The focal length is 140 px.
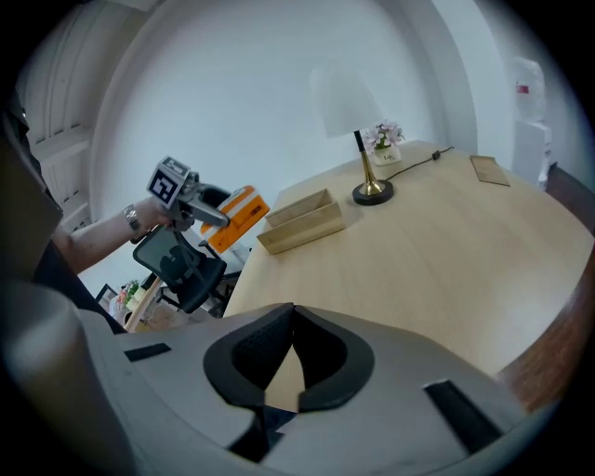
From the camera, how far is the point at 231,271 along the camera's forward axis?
1662mm

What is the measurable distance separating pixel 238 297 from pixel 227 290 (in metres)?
1.297

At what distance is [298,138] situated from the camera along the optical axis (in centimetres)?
78.2

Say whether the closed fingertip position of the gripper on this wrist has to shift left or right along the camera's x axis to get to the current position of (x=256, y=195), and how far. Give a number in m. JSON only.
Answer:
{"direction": "left", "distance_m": 0.080}

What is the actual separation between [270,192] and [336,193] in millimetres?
615

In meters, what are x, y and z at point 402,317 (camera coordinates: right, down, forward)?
(0.154, 0.119, 0.163)

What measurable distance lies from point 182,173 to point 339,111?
1.201 ft

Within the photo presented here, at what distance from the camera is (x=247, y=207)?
277 mm

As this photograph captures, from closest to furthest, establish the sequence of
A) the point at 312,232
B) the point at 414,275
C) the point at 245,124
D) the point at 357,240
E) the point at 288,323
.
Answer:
the point at 288,323 → the point at 414,275 → the point at 357,240 → the point at 312,232 → the point at 245,124

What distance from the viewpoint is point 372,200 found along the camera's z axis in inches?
15.17

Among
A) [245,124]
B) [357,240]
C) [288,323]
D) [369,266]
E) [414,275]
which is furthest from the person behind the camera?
[245,124]

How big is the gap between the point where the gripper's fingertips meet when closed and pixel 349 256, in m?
0.224

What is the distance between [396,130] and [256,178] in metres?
0.899

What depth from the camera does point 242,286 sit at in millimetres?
373

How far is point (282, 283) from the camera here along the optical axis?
0.323 m

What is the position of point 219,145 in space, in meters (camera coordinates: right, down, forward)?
(-0.557, -0.654, 0.823)

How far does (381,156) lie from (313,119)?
0.477 metres

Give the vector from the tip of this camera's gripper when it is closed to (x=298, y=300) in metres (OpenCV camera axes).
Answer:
(0.009, 0.075, 0.161)

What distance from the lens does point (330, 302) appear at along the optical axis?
23.6cm

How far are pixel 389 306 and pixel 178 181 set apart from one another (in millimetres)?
416

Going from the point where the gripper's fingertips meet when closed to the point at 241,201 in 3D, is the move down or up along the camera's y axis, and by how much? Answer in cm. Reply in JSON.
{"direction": "up", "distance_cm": 12.7}

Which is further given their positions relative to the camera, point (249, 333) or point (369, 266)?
point (369, 266)

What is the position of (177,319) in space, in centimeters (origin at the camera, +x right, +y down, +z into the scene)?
(-172.4, 117.7, 145.9)

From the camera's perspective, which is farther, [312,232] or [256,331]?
[312,232]

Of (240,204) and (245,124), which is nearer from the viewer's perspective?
(240,204)

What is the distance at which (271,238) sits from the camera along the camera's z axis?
0.381 meters

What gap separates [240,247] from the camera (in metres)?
1.400
